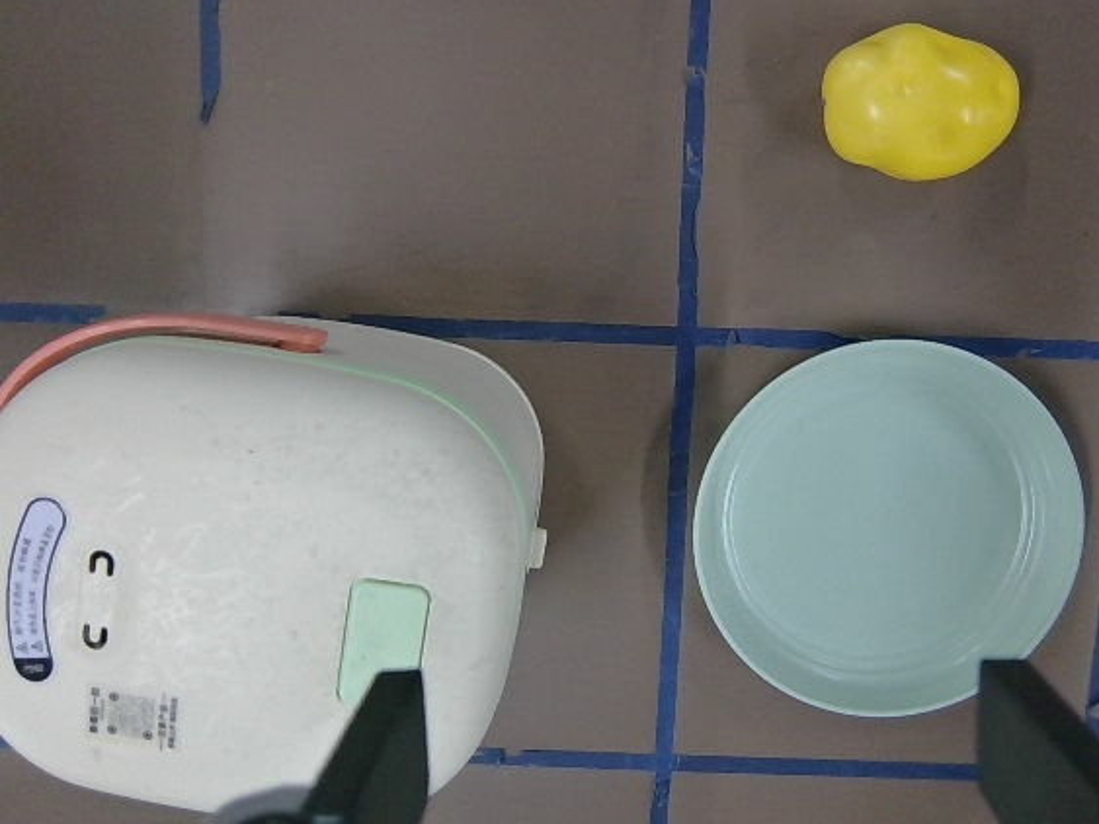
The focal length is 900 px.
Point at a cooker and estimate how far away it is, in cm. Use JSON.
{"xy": [254, 573], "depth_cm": 29.4}
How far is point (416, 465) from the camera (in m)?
0.296
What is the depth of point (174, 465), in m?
0.291
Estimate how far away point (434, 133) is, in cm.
45.8
